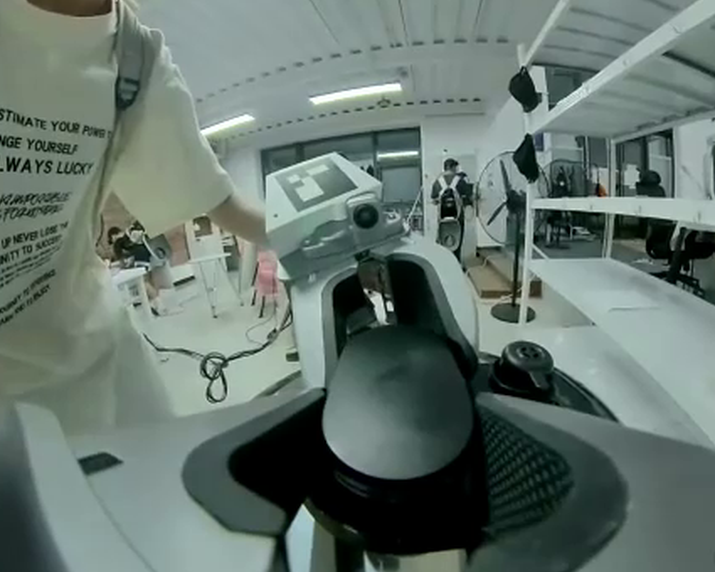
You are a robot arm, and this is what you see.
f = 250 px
Q: Please report the distance between the lens and pixel (338, 315). A rough figure will do.
A: The distance between the lens and pixel (338, 315) is 17 centimetres.
Q: How much further from the lens than pixel (231, 322) is pixel (286, 116)? A rough figure will do.
A: From the viewpoint, pixel (286, 116) is farther than pixel (231, 322) by approximately 159 centimetres.
Q: How far back from the lens is pixel (364, 350)? A rough figure will do.
A: Measured from the camera, pixel (364, 350) is 11 centimetres away.
